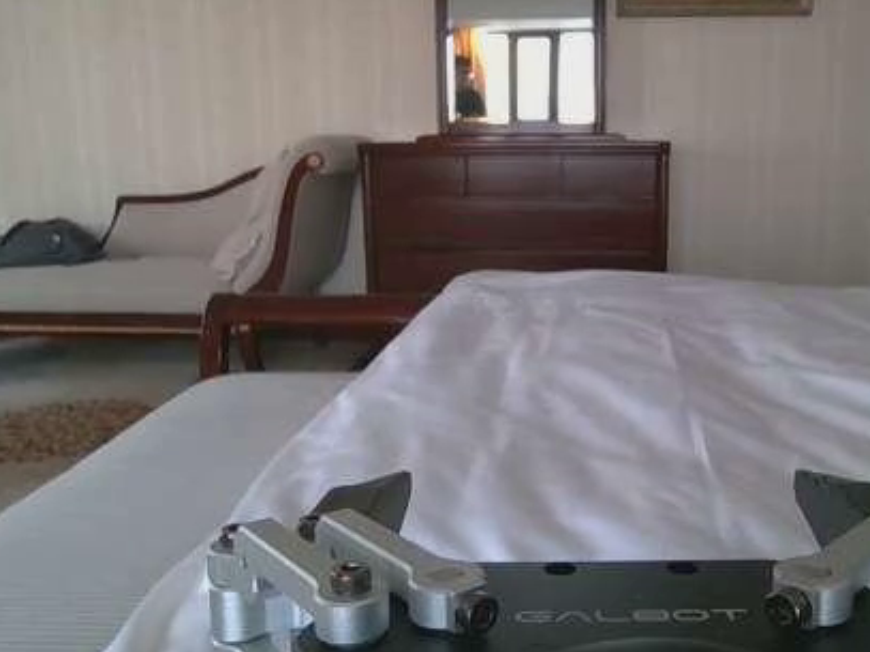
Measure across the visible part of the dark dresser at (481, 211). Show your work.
Actual size: about 110.9 cm
Opposite edges: (366, 216), (665, 204)
Apparent size = sqrt((665 - 366)^2 + (216 - 204)^2) = 299 px
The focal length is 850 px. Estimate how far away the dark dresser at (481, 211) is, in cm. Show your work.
Distance = focal length * actual size / apparent size = 850 * 110.9 / 299 = 315.3 cm
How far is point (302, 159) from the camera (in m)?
2.862
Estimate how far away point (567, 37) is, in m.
3.431
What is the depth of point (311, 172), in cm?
286.3
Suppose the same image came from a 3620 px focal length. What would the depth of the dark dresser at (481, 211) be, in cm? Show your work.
Distance = focal length * actual size / apparent size = 3620 * 110.9 / 299 = 1342.7 cm
